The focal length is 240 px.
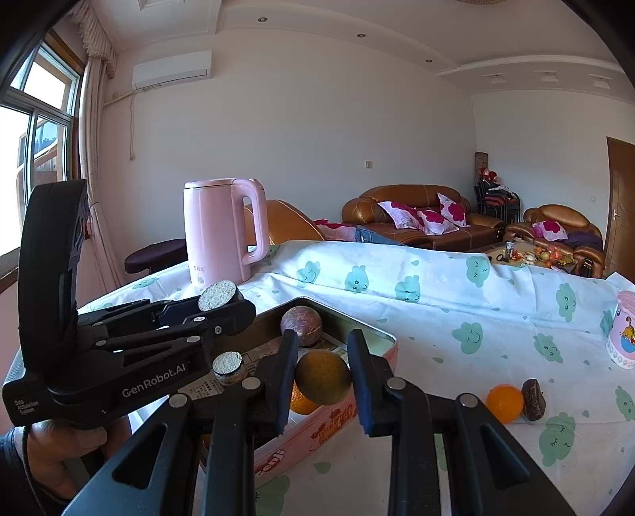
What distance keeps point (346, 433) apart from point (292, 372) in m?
0.127

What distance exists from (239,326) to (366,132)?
9.551ft

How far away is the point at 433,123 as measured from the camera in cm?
279.7

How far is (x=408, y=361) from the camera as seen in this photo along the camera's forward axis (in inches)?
9.71

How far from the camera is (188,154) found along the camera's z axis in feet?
5.905

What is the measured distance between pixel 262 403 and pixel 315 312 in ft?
0.715

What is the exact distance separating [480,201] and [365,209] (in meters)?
2.263

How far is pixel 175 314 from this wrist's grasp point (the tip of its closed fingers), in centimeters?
11.2

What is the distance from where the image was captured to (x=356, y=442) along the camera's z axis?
163 mm

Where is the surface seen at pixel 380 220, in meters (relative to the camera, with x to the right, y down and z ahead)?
(0.586, -0.528, 2.322)

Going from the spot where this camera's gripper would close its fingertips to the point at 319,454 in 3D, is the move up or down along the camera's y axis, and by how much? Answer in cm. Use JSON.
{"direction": "down", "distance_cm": 10.7}

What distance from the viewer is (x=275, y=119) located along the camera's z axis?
2036 mm

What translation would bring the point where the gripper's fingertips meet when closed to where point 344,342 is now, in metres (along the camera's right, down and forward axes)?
(0.027, 0.047, 0.157)

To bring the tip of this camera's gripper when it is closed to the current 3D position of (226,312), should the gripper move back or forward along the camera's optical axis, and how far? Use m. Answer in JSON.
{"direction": "forward", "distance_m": 0.020}

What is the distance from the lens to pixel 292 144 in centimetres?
218.8

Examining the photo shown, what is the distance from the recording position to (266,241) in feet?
1.512

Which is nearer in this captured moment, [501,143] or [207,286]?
[207,286]

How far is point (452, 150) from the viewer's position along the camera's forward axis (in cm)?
305.9

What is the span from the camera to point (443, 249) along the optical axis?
82.13 inches

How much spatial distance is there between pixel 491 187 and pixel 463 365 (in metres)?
3.920

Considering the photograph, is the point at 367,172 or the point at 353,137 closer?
the point at 353,137

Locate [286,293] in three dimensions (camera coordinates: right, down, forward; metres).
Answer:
(-0.059, 0.035, 0.422)

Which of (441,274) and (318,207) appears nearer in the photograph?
(441,274)

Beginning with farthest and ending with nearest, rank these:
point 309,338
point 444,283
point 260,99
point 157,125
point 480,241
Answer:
point 480,241 → point 260,99 → point 157,125 → point 444,283 → point 309,338

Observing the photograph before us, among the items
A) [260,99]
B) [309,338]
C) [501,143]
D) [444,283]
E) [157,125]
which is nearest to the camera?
[309,338]

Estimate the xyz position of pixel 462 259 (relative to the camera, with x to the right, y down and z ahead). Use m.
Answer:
(0.240, -0.024, 0.361)

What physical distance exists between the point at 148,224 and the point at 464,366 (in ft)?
8.024
